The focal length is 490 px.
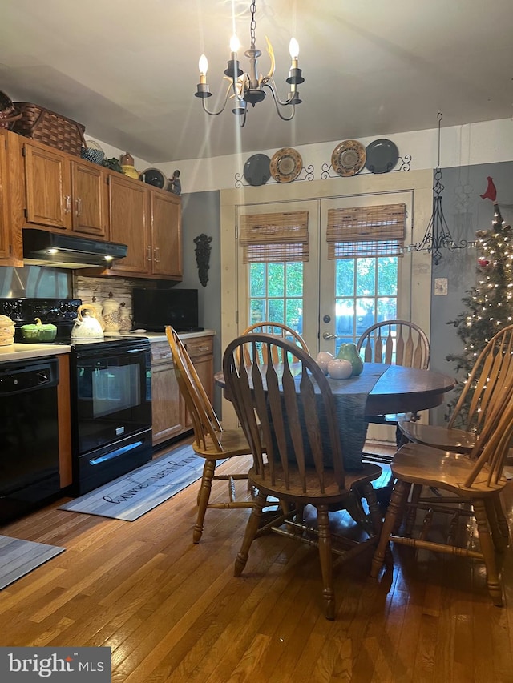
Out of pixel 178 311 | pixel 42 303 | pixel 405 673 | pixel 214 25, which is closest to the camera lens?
pixel 405 673

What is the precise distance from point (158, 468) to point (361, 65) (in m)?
2.92

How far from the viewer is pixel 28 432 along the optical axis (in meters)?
2.65

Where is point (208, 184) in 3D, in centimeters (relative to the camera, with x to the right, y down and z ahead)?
(-46, -150, 466)

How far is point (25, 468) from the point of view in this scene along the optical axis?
2.63m

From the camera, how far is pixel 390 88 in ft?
10.4

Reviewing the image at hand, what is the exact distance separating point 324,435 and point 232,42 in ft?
5.45

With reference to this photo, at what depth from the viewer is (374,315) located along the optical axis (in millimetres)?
4129

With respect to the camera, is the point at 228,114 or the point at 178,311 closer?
the point at 228,114

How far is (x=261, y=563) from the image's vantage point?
7.09 feet

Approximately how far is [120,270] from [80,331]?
2.43 feet

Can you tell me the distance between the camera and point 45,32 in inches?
97.7

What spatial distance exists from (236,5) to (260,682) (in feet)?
9.04

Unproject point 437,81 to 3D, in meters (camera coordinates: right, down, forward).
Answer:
(1.13, -1.63, 3.05)

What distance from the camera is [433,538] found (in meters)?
2.38

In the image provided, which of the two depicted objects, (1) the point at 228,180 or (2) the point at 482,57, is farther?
(1) the point at 228,180

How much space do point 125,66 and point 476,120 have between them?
257cm

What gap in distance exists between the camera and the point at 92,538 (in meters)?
2.42

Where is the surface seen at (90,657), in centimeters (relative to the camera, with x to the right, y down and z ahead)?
(-53, 102, 157)

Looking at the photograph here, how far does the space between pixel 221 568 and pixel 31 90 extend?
3.09 m

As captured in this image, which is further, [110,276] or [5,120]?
[110,276]

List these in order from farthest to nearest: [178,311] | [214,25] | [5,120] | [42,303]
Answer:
[178,311] > [42,303] > [5,120] > [214,25]

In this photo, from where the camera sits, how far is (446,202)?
3855 millimetres
